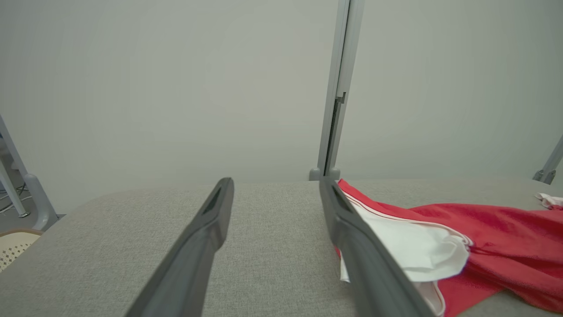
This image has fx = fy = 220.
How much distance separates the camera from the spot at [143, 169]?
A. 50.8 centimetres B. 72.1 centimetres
B
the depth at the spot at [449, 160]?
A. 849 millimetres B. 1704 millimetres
A
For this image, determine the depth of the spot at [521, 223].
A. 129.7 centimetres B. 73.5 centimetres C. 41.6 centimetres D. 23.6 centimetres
D
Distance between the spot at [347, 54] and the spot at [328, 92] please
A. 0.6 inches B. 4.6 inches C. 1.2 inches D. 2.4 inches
B
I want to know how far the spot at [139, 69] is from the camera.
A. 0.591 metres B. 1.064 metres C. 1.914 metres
A
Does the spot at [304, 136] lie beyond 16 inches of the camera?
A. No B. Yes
B
